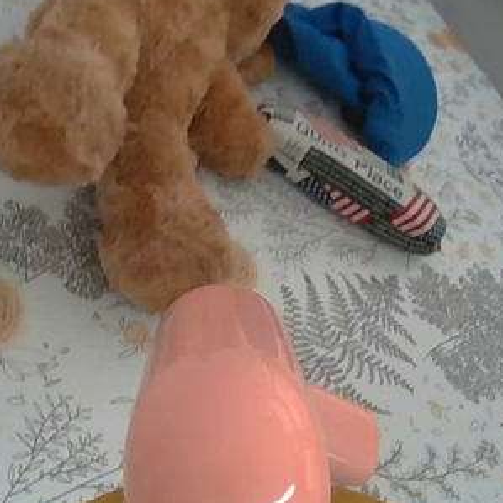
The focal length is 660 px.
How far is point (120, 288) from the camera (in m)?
0.319
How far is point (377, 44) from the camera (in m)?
0.509
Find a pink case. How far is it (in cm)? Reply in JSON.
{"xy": [226, 446], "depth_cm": 6.2}
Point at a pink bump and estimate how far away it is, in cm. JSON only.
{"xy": [345, 439], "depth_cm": 33.7}
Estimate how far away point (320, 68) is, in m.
0.504
